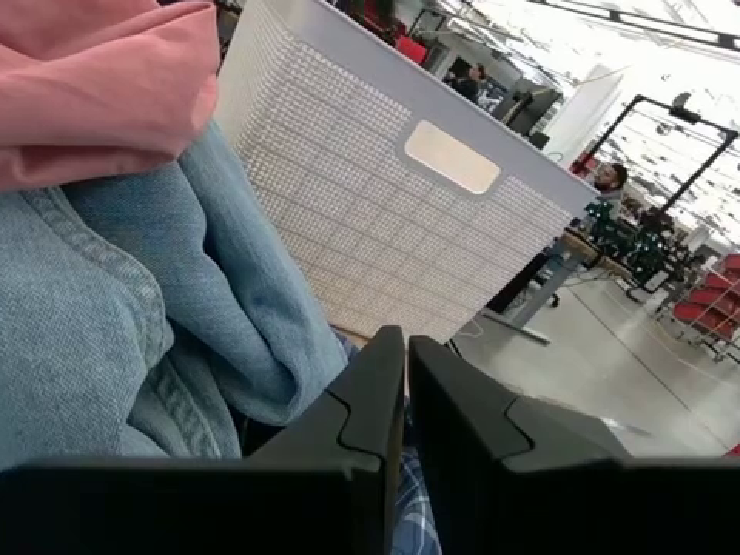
[INFO] depth reading for point (697, 474): 35 mm
[INFO] lens-to-denim @ (42, 355) distance: 119 mm
[INFO] camera-to-point (440, 500) distance: 88 mm
[INFO] measured depth of point (469, 137): 321 mm
[INFO] point (230, 450) → the denim @ (42, 355) length: 75 mm
